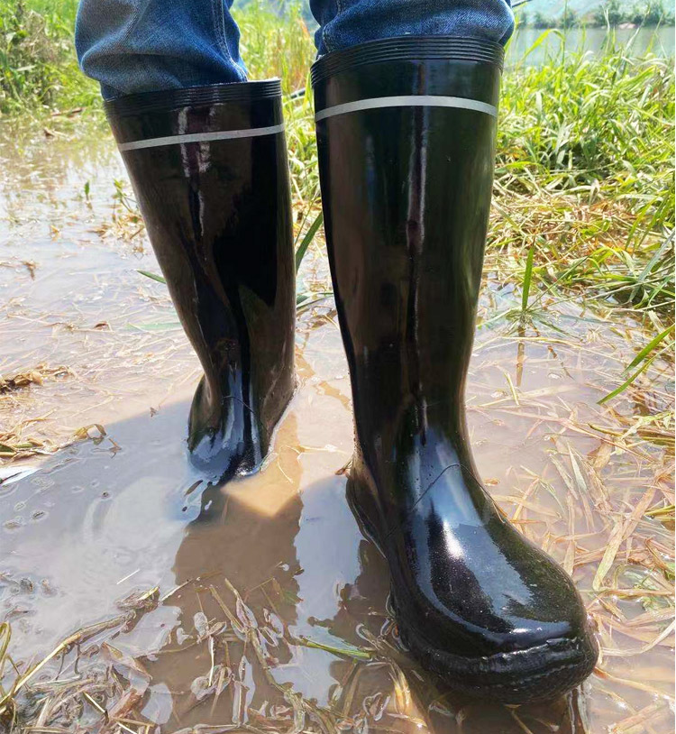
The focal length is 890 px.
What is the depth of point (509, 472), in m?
0.81
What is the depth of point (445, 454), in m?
0.66
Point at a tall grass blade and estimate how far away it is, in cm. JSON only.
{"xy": [307, 240], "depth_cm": 105.1}
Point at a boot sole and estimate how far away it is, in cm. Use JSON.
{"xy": [495, 668], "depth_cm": 56.9}
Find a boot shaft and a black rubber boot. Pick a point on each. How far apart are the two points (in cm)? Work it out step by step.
Boot shaft: pixel (406, 222), depth ≈ 61.7 cm
Black rubber boot: pixel (421, 362), depth ≈ 65.2 cm
Difference across the image ≈ 9.7 cm
Depth difference = 65.2 - 61.7 = 3.5 cm
Distance = sqrt(difference across the image^2 + depth difference^2) = sqrt(9.7^2 + 3.5^2) = 10.3 cm
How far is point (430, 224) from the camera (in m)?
0.62
